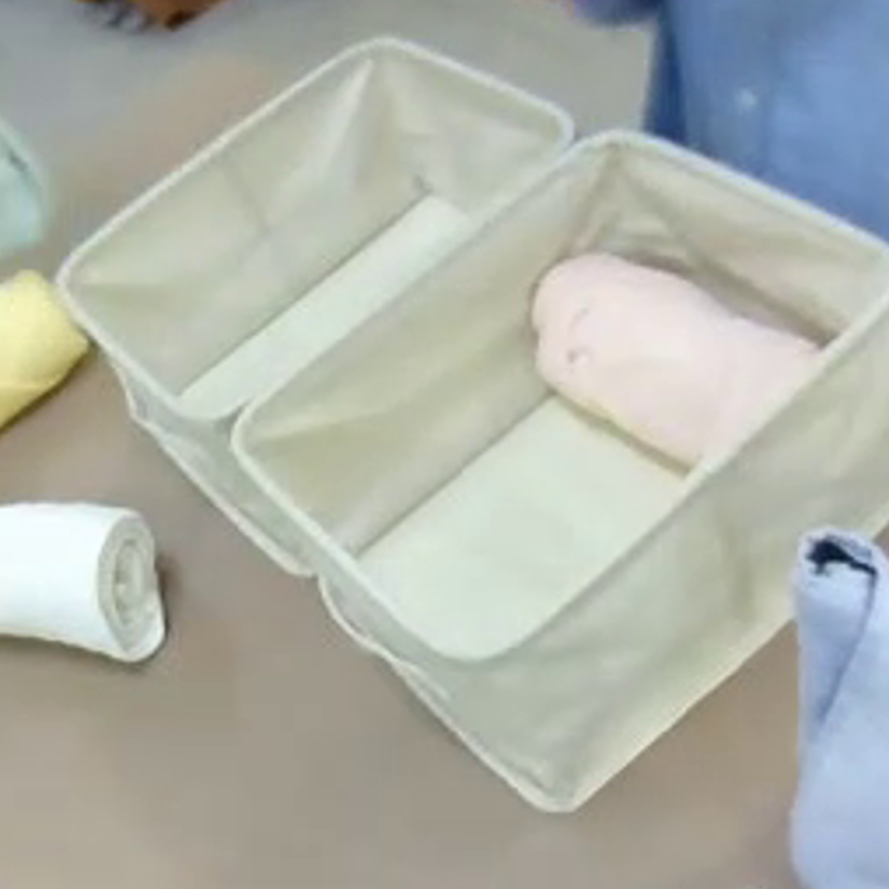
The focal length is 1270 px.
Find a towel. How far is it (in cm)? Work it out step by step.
Location: (635, 337)
Opposite edges: (625, 429), (696, 284)
Size in pixels = sqrt((696 - 625)^2 + (429 - 284)^2) = 161 px
Physical size: about 8.6 cm
Distance from the camera = focal length * physical size / size in pixels = 1270 * 8.6 / 161 = 67.8 cm
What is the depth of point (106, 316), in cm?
81.2
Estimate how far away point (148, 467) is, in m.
0.852
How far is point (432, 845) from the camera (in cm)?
62.4
